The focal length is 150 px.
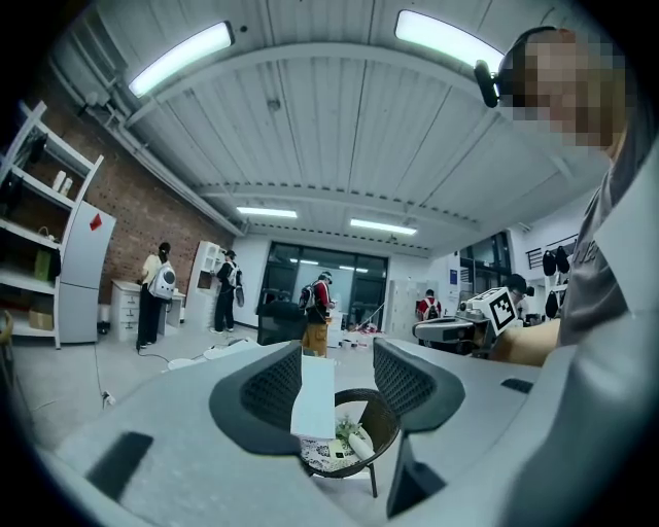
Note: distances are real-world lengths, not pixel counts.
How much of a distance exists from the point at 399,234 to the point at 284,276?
10.860ft

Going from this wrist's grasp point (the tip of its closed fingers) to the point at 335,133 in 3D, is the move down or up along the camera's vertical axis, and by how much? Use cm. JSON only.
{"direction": "up", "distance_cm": 150.2}

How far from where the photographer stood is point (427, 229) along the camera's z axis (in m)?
3.126

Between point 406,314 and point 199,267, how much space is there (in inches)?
192.16

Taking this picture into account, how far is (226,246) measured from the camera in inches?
154.67

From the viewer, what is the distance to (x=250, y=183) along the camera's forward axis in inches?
95.82

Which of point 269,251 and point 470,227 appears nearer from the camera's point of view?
point 470,227

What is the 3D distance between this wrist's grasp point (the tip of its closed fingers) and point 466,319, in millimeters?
272

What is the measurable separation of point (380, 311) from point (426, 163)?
3.725m

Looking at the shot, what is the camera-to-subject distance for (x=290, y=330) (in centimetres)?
146.5

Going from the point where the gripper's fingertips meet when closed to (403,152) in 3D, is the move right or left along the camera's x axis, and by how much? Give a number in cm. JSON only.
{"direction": "right", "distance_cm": 79.5}

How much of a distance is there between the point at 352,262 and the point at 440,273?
2694mm

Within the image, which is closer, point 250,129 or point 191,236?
point 250,129

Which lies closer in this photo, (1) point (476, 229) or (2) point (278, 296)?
(1) point (476, 229)

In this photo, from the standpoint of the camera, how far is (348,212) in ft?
10.115

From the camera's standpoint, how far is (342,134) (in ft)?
4.704

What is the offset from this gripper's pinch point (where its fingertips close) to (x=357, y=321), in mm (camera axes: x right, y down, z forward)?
(635, 1558, 4074)

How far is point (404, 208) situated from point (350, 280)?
8.463 ft

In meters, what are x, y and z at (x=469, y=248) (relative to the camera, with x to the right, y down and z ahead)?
(4.959, -0.575, 4.719)

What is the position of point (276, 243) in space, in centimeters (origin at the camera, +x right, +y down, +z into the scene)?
(-178.1, -63.3, 458.4)

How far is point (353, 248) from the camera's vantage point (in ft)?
14.213

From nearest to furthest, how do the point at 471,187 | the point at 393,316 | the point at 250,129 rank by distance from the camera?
the point at 250,129
the point at 471,187
the point at 393,316

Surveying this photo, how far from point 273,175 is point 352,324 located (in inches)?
154.09

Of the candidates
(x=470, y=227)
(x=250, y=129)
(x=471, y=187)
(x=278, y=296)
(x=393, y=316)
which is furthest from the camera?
(x=278, y=296)

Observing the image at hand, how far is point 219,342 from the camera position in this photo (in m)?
2.285

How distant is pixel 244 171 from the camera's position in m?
2.128

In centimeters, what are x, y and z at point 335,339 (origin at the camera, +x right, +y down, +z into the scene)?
(1.0, 180.7, 353.5)
